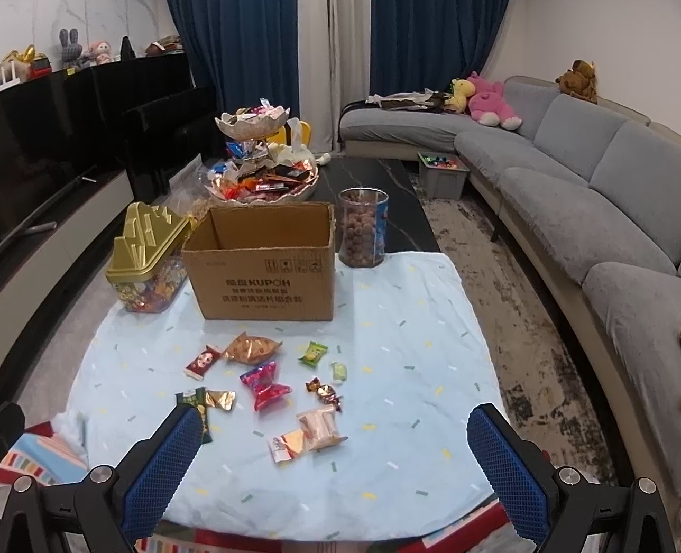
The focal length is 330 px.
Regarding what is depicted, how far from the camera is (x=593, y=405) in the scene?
76.4cm

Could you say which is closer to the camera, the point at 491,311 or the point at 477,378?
the point at 477,378

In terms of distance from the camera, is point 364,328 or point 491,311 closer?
point 364,328

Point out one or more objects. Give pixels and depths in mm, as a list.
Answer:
- pink packet (266, 386): 409 mm
- gold wrapper (221, 399): 410 mm

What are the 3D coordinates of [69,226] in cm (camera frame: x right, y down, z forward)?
(-124.8, -27.4, 111.4)

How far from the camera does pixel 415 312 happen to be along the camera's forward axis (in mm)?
555

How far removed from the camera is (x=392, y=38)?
7.082 feet

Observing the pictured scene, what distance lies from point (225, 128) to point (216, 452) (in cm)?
71.6

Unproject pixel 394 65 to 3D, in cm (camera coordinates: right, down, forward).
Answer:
(45.5, -179.1, 230.7)

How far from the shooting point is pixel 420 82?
2.41 meters

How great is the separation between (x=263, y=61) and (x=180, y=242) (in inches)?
94.34

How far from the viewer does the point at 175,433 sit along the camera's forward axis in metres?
0.08

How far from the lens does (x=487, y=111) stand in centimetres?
199.7

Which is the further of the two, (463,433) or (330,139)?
(330,139)

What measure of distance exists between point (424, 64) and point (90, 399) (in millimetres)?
3009

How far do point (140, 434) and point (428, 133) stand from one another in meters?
2.08

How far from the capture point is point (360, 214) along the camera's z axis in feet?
1.97

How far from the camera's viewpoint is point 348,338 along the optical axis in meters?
0.51
